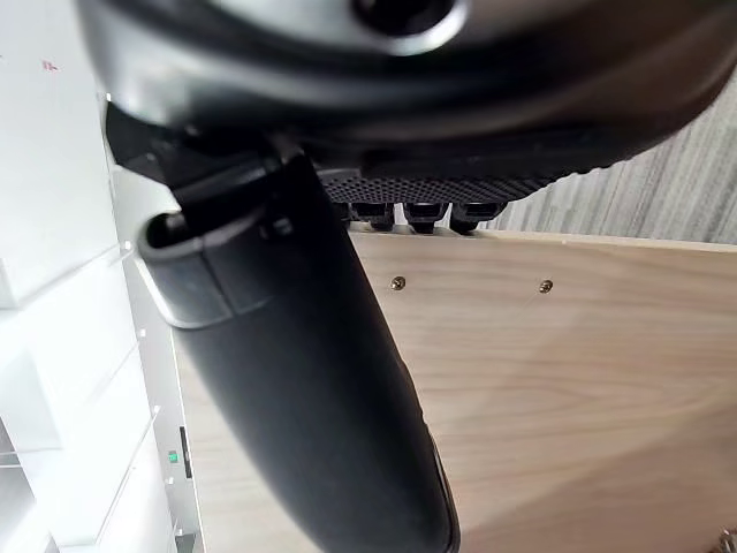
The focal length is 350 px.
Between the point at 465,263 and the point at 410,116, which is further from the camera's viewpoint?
the point at 465,263

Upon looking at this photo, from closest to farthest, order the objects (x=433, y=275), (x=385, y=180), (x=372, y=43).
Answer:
(x=372, y=43) → (x=385, y=180) → (x=433, y=275)

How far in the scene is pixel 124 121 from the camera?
5.1 centimetres

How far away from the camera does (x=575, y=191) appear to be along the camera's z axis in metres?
0.97

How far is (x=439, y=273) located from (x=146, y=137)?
11.5cm

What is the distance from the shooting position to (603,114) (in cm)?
5.3

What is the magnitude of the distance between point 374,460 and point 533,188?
6.5cm

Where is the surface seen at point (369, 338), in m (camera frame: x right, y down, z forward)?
(-0.001, 0.011, 0.064)

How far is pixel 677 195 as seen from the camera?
721mm

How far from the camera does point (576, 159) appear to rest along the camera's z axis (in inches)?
2.43

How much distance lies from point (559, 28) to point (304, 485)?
78mm

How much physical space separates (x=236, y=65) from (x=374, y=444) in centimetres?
6.2

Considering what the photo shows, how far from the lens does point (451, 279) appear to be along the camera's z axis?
14.9cm

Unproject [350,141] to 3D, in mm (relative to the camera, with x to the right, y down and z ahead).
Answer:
(-4, -24, 59)

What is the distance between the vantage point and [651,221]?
2.541 ft

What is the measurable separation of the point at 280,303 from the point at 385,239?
0.09m

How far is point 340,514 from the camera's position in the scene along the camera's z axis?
0.210 feet

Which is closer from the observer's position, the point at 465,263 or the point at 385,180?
the point at 385,180

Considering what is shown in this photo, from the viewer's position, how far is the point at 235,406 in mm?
60

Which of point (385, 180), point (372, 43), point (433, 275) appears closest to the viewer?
point (372, 43)

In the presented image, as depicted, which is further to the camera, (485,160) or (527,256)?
(527,256)

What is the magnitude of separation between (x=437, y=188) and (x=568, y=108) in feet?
0.10

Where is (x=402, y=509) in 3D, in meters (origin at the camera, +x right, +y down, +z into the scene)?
(0.005, 0.043, 0.066)
